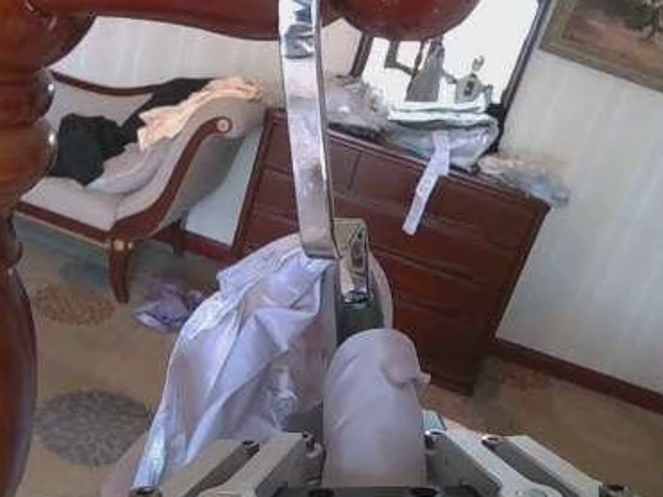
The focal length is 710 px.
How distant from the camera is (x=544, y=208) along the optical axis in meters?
2.77

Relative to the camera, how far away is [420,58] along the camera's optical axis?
10.196 feet

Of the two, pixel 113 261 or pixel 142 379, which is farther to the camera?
pixel 113 261

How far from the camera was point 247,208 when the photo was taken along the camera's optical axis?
2.96 m

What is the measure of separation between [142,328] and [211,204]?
922mm

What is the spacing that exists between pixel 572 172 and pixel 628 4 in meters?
0.73

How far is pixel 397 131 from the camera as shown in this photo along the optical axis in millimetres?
2850

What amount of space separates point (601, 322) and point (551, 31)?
1387 mm

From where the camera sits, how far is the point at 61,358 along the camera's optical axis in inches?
93.58

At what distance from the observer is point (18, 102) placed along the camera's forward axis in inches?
8.14

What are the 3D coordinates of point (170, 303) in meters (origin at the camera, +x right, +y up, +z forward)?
(-0.652, -0.222, 2.844)

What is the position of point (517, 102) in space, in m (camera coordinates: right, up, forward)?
(0.826, 0.647, 3.157)

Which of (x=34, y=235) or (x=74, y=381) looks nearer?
(x=74, y=381)

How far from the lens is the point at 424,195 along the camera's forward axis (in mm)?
2783

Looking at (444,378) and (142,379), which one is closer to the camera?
(142,379)

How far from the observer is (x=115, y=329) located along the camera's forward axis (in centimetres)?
265.5

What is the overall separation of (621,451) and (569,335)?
63.8 cm
